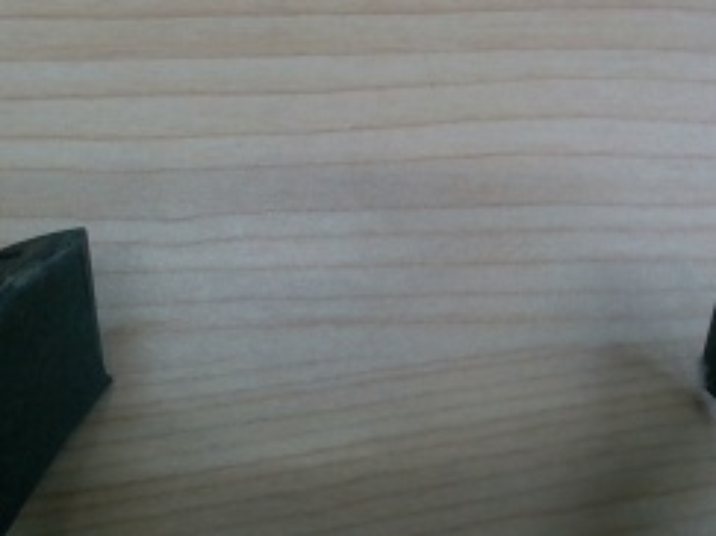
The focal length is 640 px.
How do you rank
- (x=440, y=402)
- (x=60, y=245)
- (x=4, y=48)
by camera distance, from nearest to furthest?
(x=60, y=245) → (x=440, y=402) → (x=4, y=48)

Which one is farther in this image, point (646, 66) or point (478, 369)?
point (646, 66)

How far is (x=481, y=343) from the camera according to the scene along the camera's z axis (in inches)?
4.14

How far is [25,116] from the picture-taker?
11.6cm

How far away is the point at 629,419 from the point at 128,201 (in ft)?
0.297

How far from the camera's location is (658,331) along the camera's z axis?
10.8 centimetres

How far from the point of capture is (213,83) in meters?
0.121

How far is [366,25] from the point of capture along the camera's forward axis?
0.422 feet

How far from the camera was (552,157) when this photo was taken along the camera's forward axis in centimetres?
11.9

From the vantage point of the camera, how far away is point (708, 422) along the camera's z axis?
0.103 meters

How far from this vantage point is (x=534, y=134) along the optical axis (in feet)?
0.397

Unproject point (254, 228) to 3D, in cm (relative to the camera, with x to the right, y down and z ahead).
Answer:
(-1.8, -0.7, 11.0)

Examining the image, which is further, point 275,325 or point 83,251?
point 275,325

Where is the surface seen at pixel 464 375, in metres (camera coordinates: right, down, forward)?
(0.017, 0.017, 0.103)

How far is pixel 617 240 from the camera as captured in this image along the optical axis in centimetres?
11.4

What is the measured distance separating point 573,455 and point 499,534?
1.7 cm

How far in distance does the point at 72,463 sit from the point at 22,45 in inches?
3.20

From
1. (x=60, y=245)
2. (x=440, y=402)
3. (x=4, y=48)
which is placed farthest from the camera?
(x=4, y=48)

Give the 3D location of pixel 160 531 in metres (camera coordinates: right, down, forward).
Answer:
(-0.028, 0.038, 0.092)

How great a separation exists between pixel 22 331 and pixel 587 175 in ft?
0.315

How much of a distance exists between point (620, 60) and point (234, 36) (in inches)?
3.08

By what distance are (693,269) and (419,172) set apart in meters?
0.051

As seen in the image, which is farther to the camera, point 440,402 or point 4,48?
point 4,48
